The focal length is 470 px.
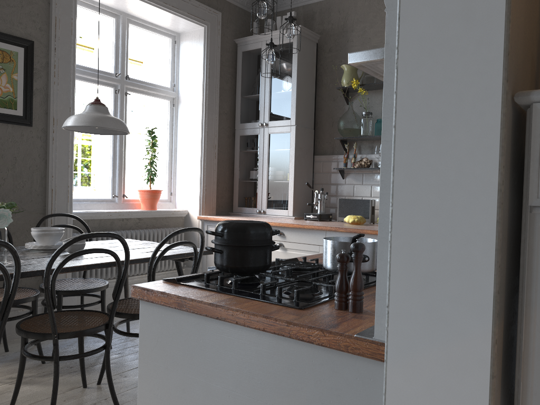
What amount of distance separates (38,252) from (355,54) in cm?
208

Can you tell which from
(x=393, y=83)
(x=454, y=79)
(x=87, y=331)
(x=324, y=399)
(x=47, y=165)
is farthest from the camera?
(x=47, y=165)

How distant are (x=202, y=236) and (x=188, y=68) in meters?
2.77

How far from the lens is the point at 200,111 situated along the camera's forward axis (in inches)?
188

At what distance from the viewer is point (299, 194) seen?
4705 millimetres

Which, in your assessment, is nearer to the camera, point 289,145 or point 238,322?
point 238,322

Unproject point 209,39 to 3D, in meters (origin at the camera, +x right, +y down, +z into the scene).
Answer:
(-0.83, -1.66, 4.76)

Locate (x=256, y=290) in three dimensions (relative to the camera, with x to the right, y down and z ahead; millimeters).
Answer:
(-90, 235, 1252)

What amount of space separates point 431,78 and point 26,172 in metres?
3.39

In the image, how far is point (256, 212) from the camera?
490cm

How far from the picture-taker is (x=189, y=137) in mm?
4858

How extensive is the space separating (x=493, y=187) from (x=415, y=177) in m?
0.12

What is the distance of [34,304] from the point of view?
2.88m

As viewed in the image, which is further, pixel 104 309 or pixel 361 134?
pixel 361 134

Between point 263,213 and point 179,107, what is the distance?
56.5 inches

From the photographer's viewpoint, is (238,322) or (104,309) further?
(104,309)

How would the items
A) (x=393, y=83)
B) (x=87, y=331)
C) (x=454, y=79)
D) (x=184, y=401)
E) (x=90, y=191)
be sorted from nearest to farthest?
(x=454, y=79) < (x=393, y=83) < (x=184, y=401) < (x=87, y=331) < (x=90, y=191)

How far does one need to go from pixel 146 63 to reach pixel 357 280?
28.9 ft

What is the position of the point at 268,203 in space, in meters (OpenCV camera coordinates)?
(-0.22, 0.01, 4.82)

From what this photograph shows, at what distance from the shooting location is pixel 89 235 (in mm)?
2077

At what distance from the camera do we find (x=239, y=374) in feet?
3.52

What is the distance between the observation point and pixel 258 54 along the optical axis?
4901 millimetres

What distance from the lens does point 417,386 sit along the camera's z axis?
77 centimetres
